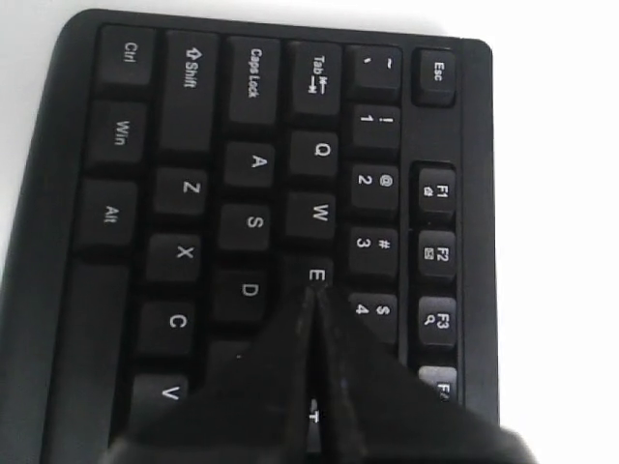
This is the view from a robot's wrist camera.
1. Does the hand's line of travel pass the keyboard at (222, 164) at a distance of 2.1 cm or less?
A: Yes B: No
B: No
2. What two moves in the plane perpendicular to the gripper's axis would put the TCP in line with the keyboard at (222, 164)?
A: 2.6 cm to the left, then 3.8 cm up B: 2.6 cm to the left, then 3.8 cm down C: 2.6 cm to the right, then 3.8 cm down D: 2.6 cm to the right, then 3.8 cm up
A: 2.6 cm to the left, then 3.8 cm up
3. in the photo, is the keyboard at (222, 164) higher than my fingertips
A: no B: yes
B: yes
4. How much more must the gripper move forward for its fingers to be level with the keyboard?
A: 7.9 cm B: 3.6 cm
B: 3.6 cm
